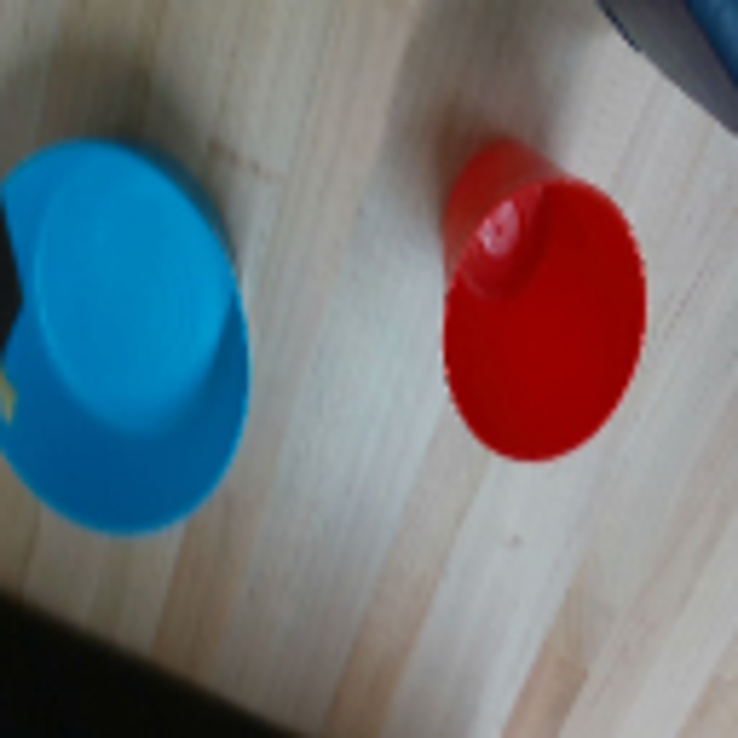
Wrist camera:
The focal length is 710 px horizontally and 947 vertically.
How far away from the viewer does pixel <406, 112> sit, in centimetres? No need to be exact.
35
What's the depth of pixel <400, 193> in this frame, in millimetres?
356
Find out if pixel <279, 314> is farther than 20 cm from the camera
Yes
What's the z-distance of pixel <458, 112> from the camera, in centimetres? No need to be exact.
34
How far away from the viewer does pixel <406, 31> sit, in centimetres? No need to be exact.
34
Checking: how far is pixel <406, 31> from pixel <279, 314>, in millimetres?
123
